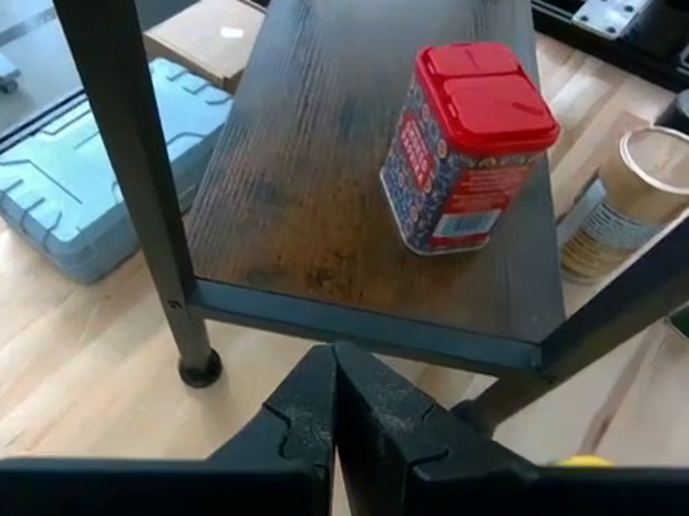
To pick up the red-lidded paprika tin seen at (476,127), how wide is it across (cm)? 6.7 centimetres
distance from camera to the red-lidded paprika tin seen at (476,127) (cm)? 20.1 centimetres
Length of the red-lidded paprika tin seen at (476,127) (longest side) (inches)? 4.0 inches
